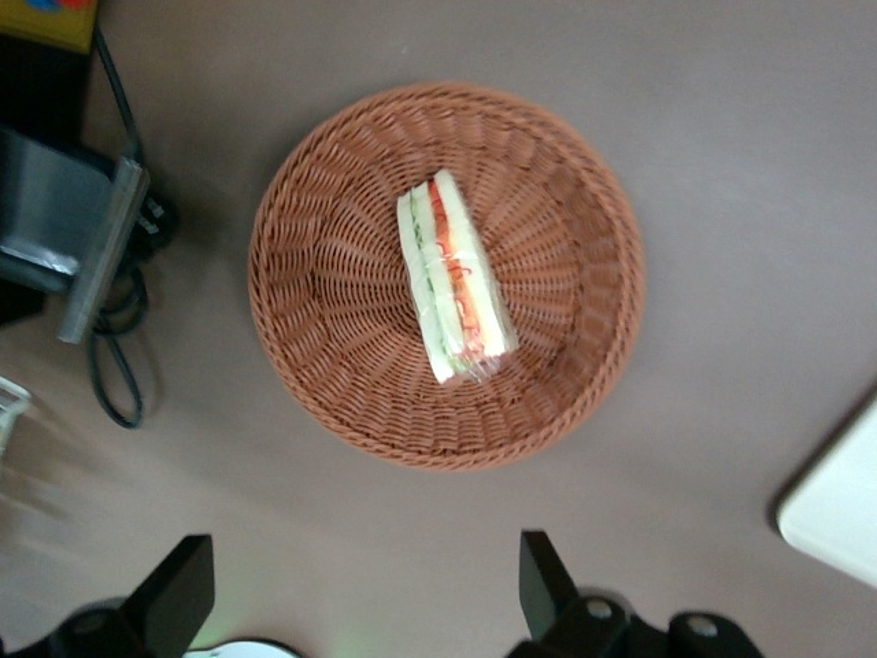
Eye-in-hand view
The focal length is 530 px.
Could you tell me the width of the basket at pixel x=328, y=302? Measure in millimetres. about 292 mm
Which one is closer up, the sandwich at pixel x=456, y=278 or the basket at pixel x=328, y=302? the sandwich
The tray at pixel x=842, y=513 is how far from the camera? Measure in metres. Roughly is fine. about 0.48 m
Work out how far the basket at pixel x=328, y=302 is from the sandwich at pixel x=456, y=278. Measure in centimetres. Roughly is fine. about 15 cm
